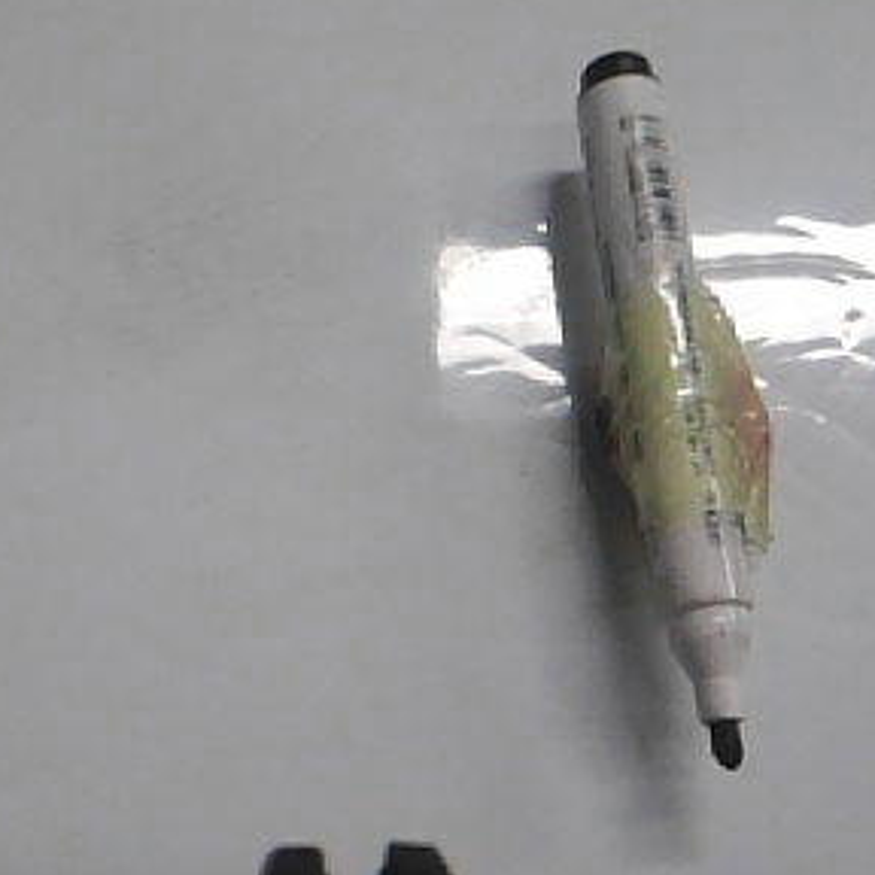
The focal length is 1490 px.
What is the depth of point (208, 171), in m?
0.29
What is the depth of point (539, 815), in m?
0.25
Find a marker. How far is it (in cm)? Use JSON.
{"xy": [675, 378], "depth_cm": 24.9}
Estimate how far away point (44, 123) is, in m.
0.29
